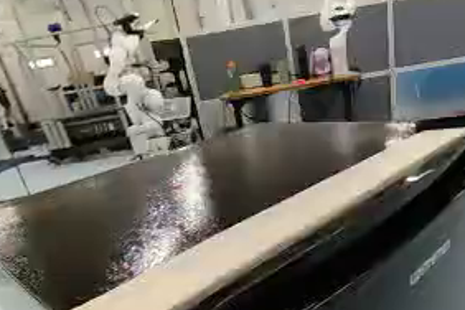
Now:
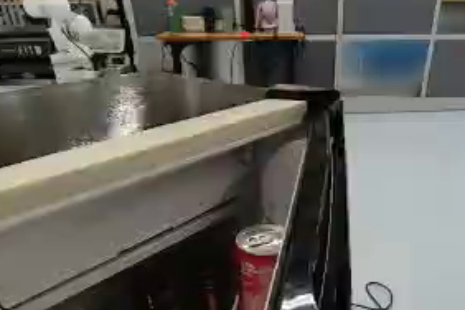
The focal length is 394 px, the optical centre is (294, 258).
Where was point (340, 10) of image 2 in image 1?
[391, 45]
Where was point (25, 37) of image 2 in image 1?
[100, 116]
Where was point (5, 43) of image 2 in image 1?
[83, 124]
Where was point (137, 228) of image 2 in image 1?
hidden
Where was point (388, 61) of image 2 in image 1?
[445, 85]
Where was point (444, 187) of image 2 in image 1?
out of view
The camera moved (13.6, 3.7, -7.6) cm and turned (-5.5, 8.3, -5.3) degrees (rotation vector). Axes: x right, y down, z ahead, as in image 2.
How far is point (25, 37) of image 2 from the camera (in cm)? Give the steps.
Match in image 1: (100, 116)
Lens distortion: small
With the camera's turn undone = (100, 116) rotated by (5.5, -8.3, 5.3) degrees = (30, 34)
Parallax in x = 30 - 25 = 5 px, too small to triangulate
Estimated depth ~ 481.7 cm
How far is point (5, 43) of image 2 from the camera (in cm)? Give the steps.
Match in image 1: (83, 124)
Lens distortion: small
With the camera's turn undone = (83, 124) rotated by (5.5, -8.3, 5.3) degrees = (9, 40)
Parallax in x = 9 - 5 = 4 px, too small to triangulate
Estimated depth ~ 482.9 cm
